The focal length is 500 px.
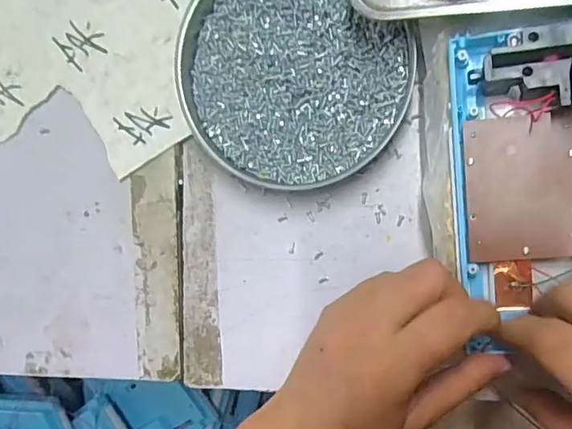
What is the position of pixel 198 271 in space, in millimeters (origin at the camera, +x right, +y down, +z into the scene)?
(-55, 39, 343)

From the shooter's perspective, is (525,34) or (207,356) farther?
(207,356)

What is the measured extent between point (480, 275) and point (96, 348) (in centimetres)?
25.6

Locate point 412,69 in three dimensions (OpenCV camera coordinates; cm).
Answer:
(7.2, -8.0, 28.8)

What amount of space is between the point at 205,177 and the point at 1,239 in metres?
0.153

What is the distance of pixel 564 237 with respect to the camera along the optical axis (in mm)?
238

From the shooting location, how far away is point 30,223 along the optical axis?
382 millimetres

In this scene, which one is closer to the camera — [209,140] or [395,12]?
[395,12]

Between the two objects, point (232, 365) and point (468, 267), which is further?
point (232, 365)

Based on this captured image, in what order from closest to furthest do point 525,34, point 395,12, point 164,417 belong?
point 525,34 < point 395,12 < point 164,417

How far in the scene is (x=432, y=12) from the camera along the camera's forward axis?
0.267 m

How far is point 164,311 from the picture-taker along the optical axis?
343 mm

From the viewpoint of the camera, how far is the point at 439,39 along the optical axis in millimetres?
267

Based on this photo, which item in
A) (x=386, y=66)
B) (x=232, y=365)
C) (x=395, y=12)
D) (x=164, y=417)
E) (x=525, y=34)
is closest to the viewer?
(x=525, y=34)

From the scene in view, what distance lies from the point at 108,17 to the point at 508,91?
0.255 m

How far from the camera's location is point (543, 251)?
243 millimetres

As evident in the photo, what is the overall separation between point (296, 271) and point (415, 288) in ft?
0.368

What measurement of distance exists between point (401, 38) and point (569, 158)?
0.115 m

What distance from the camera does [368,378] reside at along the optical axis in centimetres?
21.1

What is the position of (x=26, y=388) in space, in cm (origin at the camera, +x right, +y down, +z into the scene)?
(-37.0, 25.9, 78.8)

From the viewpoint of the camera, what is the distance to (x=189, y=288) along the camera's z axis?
0.344 metres

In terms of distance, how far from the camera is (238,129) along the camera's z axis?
12.78 inches

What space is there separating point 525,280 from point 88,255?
279mm
